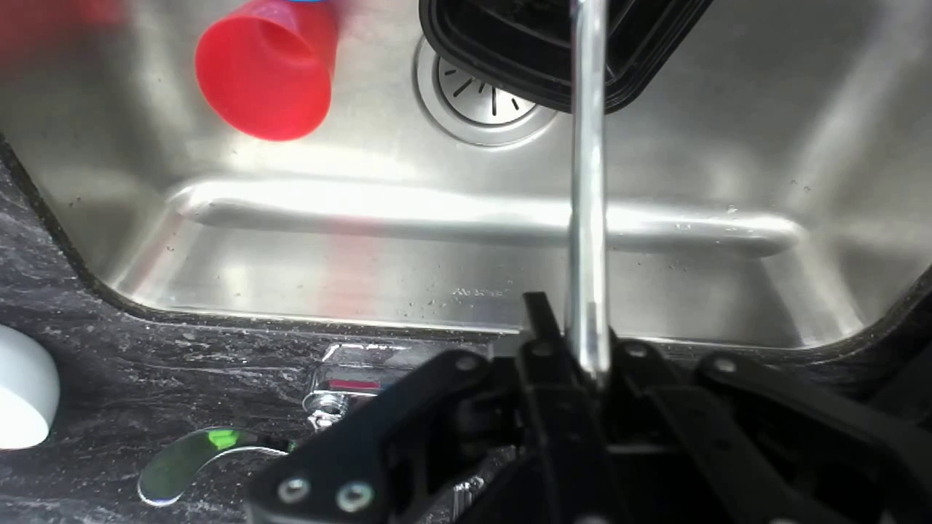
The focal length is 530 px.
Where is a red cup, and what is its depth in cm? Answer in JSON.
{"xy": [269, 81], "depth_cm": 31.9}
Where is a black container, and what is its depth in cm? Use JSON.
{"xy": [531, 73], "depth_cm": 33.9}
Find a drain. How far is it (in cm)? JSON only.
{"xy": [480, 102], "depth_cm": 41.0}
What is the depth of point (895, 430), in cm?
9.9
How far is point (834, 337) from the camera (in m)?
0.388
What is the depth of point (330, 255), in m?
0.441
